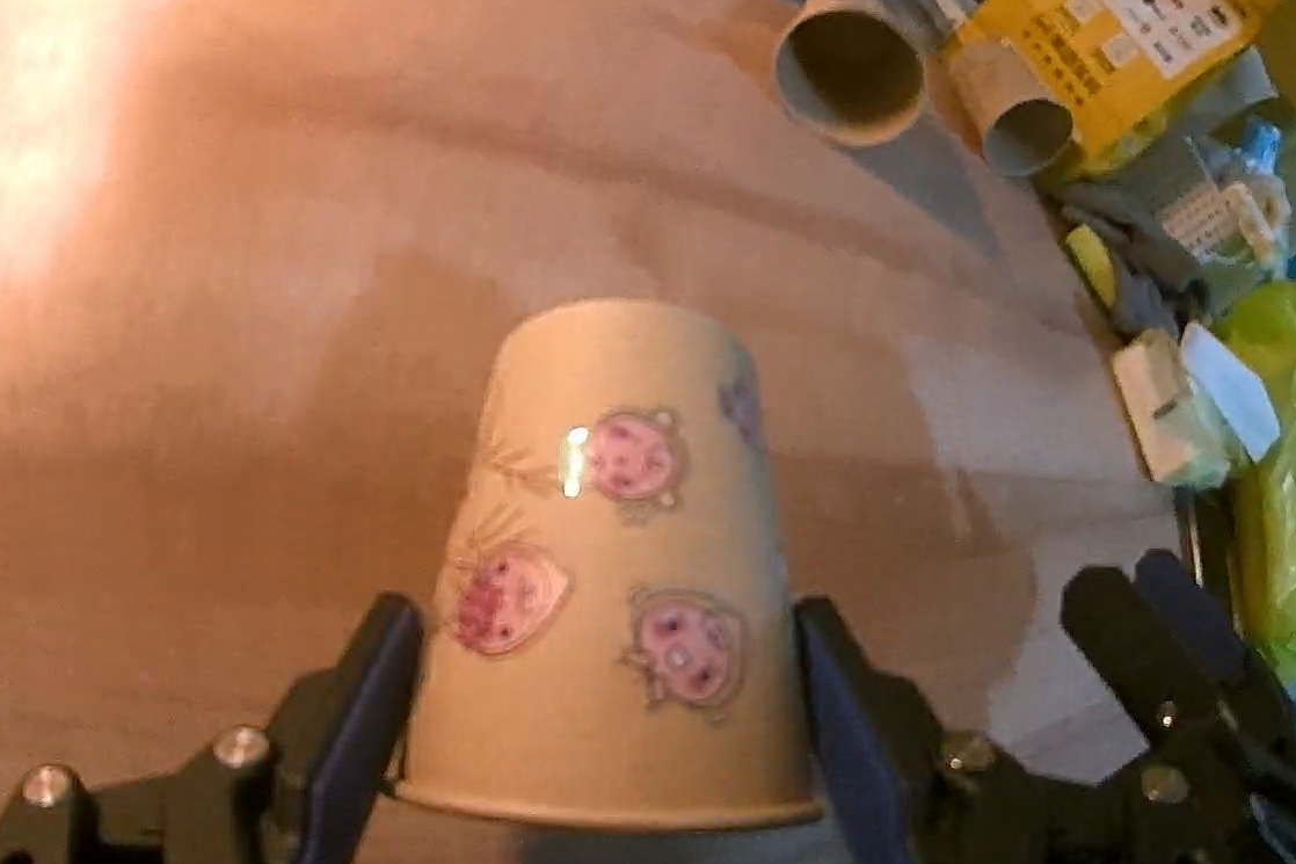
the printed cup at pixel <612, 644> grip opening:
2.1 inches
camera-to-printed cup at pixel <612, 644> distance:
3.5 inches
